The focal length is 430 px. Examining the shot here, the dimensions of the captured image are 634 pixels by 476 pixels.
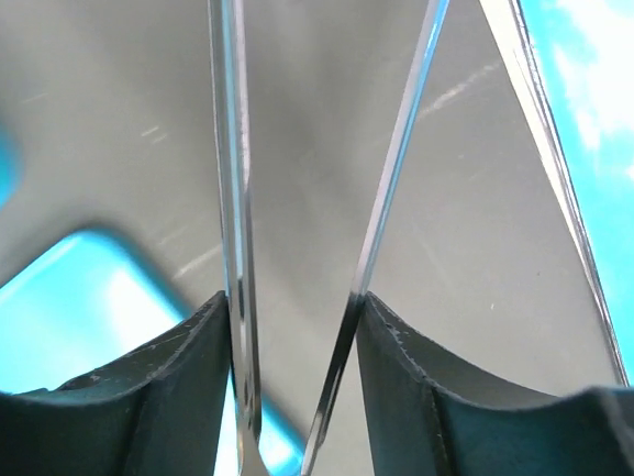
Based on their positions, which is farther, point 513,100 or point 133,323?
point 133,323

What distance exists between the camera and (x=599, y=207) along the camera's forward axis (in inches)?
7.40

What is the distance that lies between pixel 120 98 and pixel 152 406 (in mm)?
164

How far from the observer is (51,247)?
8.41 inches

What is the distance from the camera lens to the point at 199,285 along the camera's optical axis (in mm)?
216

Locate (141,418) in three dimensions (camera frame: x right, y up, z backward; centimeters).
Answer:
(-2.5, -2.6, -6.0)

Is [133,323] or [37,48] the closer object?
[37,48]

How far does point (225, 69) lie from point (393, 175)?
85mm

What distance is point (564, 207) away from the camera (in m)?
0.19

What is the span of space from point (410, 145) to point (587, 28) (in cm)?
7.7

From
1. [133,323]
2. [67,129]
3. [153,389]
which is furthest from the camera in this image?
[133,323]

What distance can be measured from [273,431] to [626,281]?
195mm

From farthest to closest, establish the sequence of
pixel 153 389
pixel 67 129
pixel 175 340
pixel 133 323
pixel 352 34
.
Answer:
pixel 133 323 → pixel 67 129 → pixel 352 34 → pixel 175 340 → pixel 153 389

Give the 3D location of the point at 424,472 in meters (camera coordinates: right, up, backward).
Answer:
(0.017, -0.037, -0.068)

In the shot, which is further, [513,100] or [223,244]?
[223,244]

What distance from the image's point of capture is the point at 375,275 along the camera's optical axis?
0.21 metres

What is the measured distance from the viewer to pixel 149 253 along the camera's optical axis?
0.696 feet

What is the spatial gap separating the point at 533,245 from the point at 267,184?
125 millimetres

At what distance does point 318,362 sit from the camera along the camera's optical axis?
0.23 m

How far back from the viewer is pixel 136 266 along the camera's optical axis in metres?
0.21

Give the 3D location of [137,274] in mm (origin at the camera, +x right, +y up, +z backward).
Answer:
(-91, -18, -216)

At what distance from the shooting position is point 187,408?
3.31 inches

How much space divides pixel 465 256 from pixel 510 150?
0.05m
